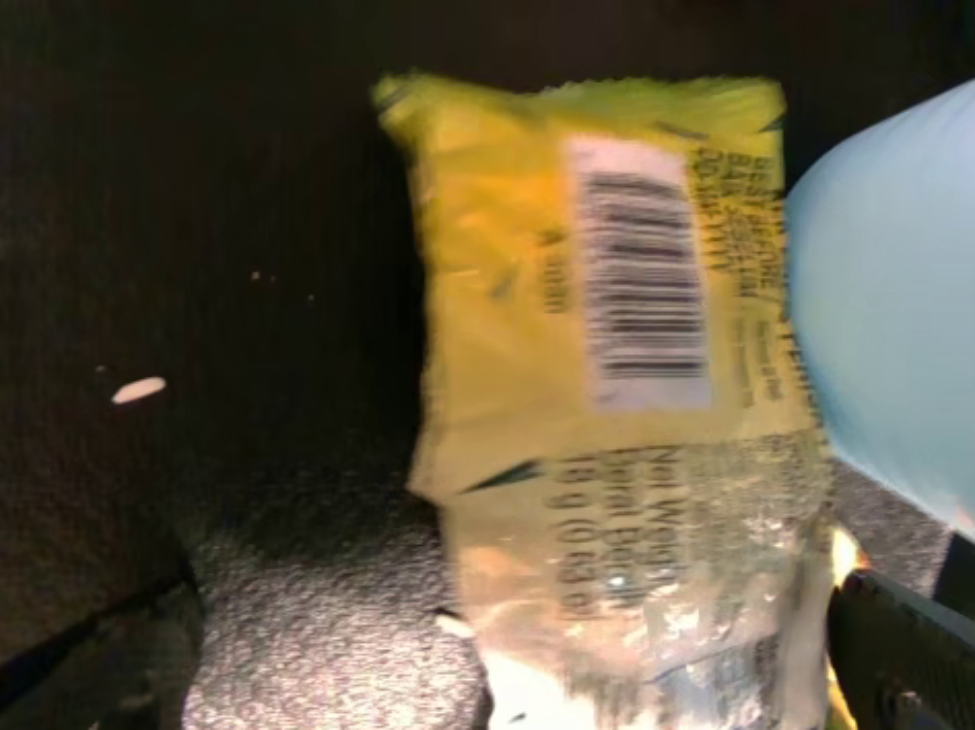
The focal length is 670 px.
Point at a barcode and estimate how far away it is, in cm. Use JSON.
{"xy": [646, 333], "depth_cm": 8.1}
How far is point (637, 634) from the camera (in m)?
0.081
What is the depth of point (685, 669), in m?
0.083
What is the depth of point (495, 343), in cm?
7.7
